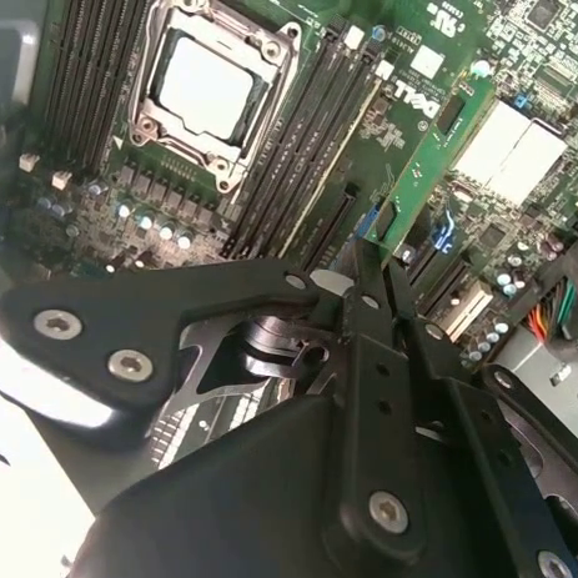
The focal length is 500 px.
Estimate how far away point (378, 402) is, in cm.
8.5
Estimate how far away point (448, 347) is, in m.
0.127
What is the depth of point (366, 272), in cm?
14.0
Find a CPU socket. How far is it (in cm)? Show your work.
Position in the image: (216, 74)
Opposite edges: (136, 74), (279, 113)
Apparent size = sqrt((279 - 136)^2 + (113 - 74)^2) = 148 px
Physical size ≈ 7.9 cm
Depth = focal length * physical size / apparent size = 500 * 7.9 / 148 = 26.7 cm
